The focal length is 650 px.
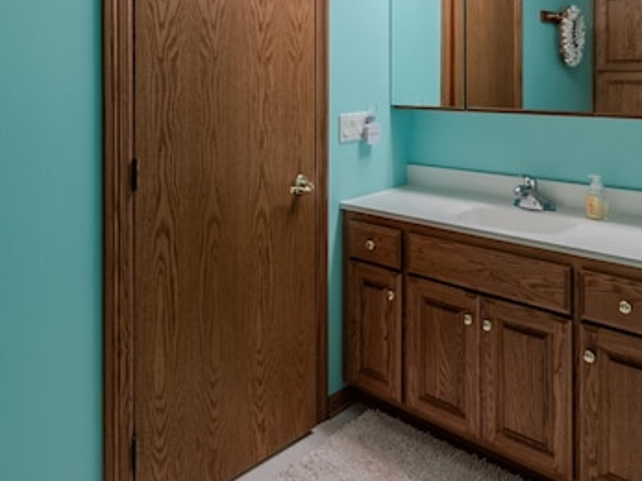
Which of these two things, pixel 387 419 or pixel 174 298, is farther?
pixel 387 419

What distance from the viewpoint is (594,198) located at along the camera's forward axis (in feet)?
7.32

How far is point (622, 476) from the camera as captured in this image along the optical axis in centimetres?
190

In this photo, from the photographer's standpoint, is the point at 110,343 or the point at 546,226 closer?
the point at 110,343

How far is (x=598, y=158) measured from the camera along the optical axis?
230 centimetres

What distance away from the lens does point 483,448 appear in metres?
2.35

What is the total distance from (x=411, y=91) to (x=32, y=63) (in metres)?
1.53

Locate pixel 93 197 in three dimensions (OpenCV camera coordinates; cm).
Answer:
(-61, -12, 178)

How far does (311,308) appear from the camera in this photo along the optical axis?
8.17ft

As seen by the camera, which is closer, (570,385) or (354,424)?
(570,385)

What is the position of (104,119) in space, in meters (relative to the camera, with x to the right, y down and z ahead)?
(-0.58, -0.33, 1.77)

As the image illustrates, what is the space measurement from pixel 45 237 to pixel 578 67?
5.74 ft

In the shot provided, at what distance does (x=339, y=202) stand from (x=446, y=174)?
1.73 feet

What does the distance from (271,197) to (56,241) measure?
0.76 meters

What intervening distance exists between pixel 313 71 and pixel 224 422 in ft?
4.12

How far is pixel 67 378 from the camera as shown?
1.80 meters

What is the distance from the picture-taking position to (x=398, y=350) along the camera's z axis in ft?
8.03

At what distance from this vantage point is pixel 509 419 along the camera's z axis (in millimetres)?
2131

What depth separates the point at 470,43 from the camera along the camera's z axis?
248 centimetres

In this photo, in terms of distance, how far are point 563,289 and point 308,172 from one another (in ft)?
3.21

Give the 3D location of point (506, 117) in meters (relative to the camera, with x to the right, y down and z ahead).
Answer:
(0.74, -0.49, 2.53)
